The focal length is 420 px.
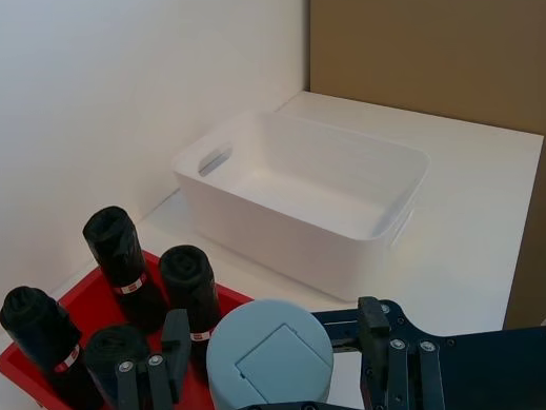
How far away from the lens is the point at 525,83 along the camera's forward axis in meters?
0.728

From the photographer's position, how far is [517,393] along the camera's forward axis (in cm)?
18.8

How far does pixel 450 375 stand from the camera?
194mm

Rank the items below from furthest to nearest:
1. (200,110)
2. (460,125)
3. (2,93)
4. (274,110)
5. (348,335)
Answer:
1. (274,110)
2. (460,125)
3. (200,110)
4. (2,93)
5. (348,335)

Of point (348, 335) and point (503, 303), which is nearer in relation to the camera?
point (348, 335)

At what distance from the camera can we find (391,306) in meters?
0.223

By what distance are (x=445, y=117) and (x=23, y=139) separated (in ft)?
2.438

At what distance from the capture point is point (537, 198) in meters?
0.830

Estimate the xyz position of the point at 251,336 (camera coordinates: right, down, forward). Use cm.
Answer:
(-0.9, 5.4, 17.2)

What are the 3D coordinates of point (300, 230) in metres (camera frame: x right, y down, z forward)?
(0.029, 0.027, 0.454)

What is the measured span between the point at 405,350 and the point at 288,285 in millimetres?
372

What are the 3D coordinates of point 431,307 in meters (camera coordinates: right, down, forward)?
(0.183, 0.118, 0.493)

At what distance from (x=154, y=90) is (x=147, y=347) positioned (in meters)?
0.401

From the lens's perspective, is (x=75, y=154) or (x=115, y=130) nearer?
(x=75, y=154)

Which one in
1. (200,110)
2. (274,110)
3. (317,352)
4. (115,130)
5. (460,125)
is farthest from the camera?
(274,110)

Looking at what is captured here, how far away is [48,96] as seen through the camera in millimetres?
447

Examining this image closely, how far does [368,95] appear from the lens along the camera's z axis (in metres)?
0.893

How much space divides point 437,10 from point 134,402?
79.7cm

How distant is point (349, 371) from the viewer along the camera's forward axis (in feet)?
1.434

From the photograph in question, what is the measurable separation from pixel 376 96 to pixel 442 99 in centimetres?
13.4

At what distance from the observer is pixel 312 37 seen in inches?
35.02

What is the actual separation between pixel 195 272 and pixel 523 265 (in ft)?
2.796

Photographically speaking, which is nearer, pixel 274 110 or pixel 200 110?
pixel 200 110
